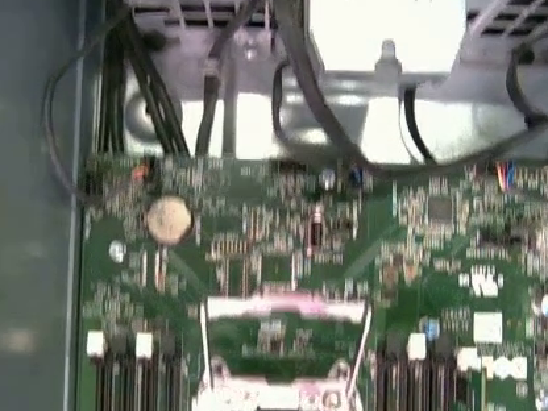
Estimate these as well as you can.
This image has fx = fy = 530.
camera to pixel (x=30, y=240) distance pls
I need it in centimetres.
18.9 centimetres.
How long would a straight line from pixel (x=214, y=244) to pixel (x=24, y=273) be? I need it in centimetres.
approx 8.2 centimetres
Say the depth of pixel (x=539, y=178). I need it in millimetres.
I'd say 245 millimetres.
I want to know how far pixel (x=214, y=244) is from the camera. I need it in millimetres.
The camera is 236 millimetres from pixel (x=214, y=244).
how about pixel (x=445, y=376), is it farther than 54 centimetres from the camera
no
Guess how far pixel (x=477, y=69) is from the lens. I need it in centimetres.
Somewhere near 26.5 centimetres.
